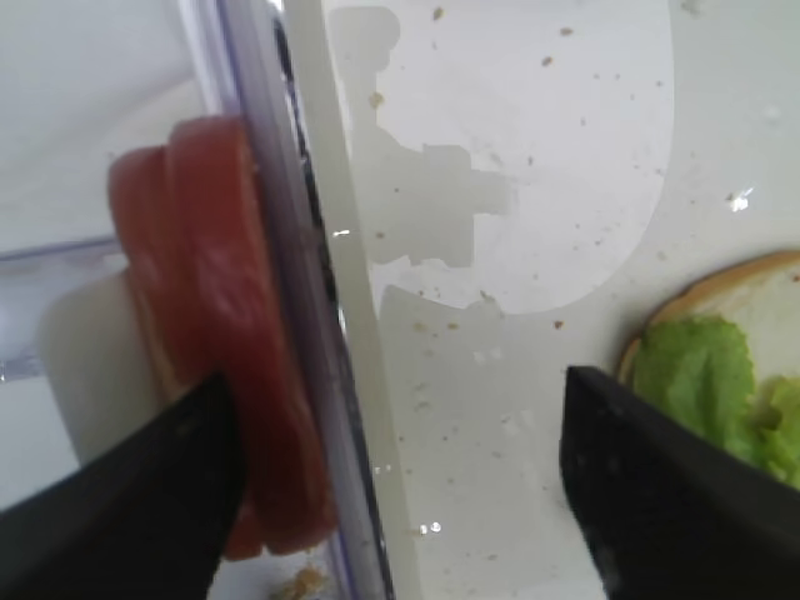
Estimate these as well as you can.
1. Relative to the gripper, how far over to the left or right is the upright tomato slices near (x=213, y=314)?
3.4 cm left.
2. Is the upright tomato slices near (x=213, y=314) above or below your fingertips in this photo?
Above.
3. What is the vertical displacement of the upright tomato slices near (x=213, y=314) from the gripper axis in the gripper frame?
2.4 cm up.
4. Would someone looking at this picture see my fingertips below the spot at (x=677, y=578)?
No.
